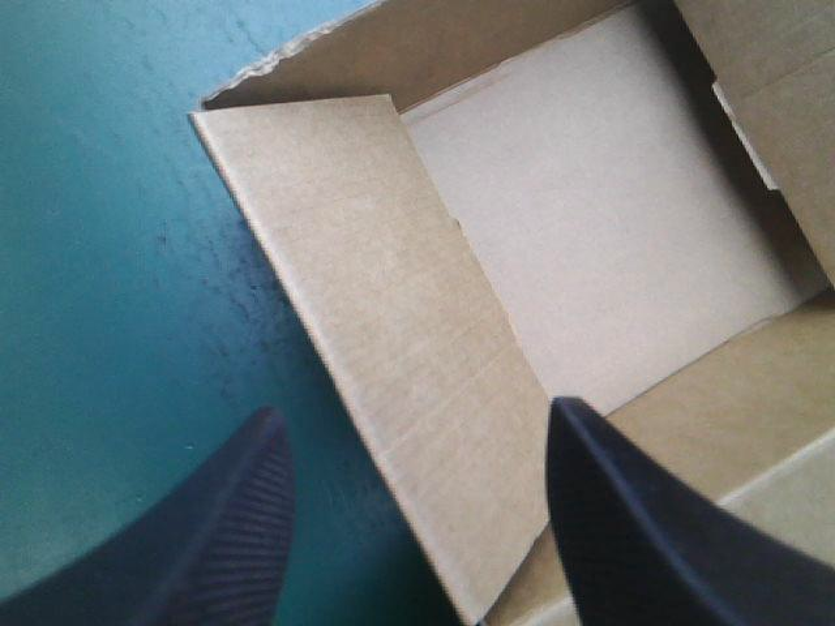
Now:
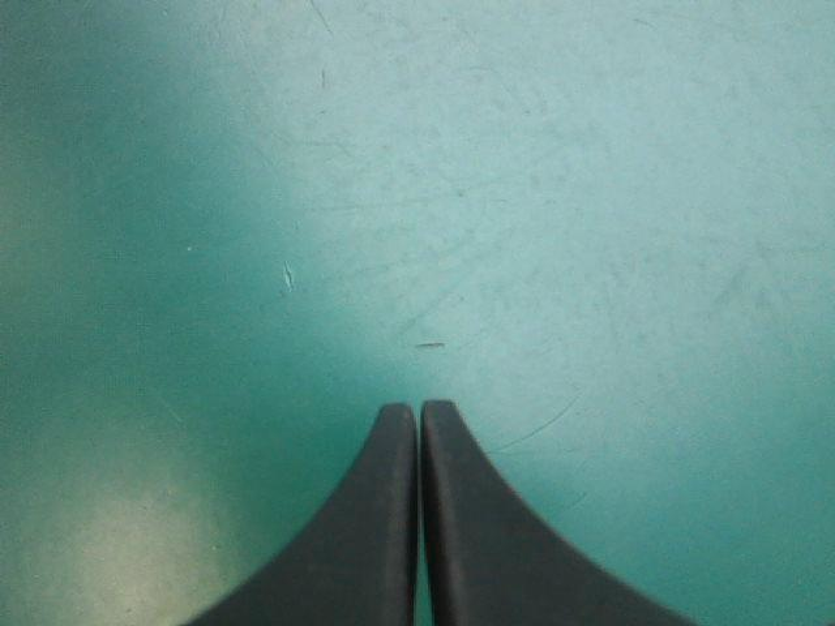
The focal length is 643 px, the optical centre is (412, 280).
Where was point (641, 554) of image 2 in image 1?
out of view
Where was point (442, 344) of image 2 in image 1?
out of view
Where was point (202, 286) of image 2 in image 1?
out of view
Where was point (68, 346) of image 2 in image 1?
out of view
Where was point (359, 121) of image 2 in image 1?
out of view
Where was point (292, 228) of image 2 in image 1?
out of view
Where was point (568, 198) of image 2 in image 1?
out of view
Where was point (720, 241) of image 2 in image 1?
out of view
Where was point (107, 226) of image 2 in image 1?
out of view
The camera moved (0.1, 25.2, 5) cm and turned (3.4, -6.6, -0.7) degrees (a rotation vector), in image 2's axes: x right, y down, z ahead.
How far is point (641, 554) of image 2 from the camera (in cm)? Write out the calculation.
In image 1: out of view, so can't triangulate
Estimated depth ≈ 19.6 cm
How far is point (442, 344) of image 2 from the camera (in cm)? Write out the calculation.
In image 1: out of view, so can't triangulate
Estimated depth ≈ 20.6 cm
